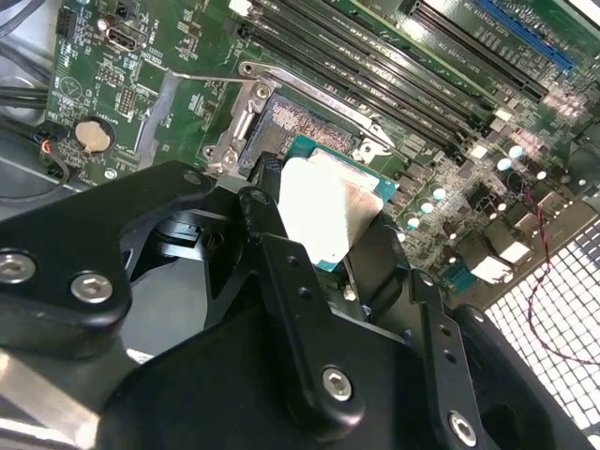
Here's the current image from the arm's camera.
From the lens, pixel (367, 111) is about 21.4 centimetres away.
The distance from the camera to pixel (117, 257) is 6.8 centimetres.
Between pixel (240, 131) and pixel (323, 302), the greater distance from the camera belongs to pixel (240, 131).
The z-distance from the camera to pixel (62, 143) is 23.1 centimetres.
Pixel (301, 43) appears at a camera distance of 19.4 centimetres.
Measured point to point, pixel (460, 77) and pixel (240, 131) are 12.3 centimetres apart.
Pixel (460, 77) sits 19.4 centimetres from the camera.
